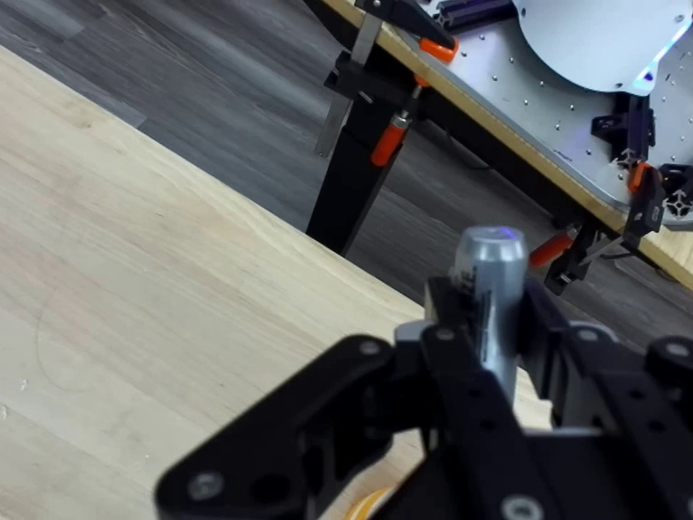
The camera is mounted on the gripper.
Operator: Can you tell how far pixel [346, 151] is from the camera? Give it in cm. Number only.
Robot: 71.4
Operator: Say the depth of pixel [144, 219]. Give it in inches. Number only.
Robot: 14.8
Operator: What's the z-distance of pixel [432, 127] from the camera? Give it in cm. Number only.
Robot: 169.6
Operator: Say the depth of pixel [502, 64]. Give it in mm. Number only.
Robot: 532
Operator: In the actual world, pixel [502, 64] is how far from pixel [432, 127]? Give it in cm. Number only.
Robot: 119.2
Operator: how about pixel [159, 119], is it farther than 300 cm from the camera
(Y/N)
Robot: N
